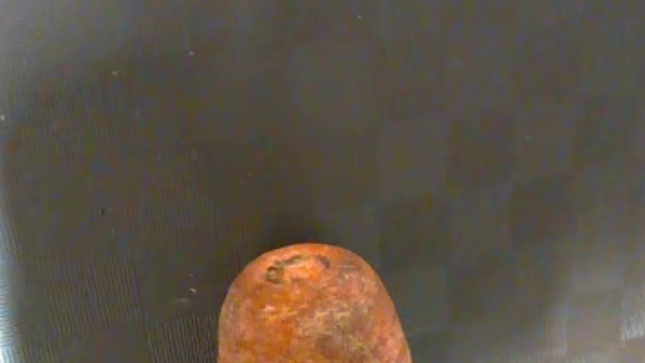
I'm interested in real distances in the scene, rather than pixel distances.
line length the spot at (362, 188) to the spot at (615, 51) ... 5.0 cm
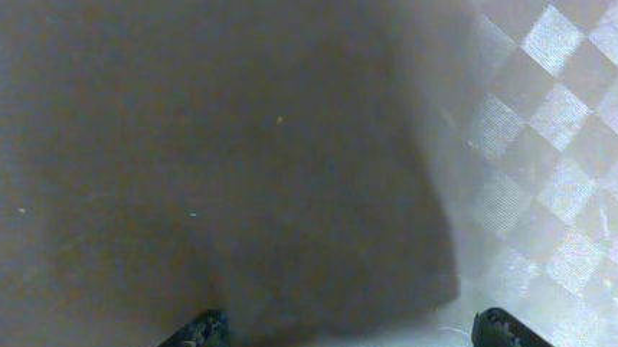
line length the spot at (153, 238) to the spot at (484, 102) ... 7.7 cm
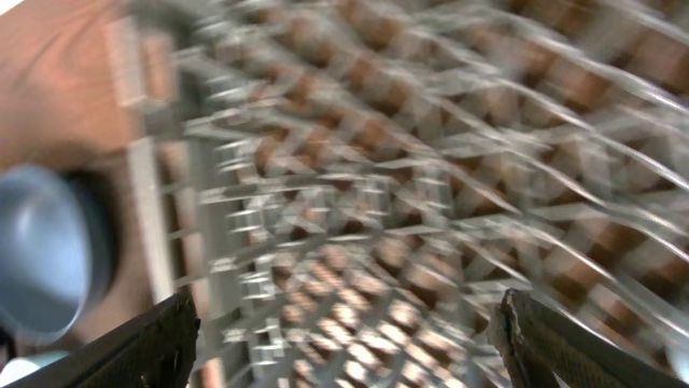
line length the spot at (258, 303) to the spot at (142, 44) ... 25.1 cm
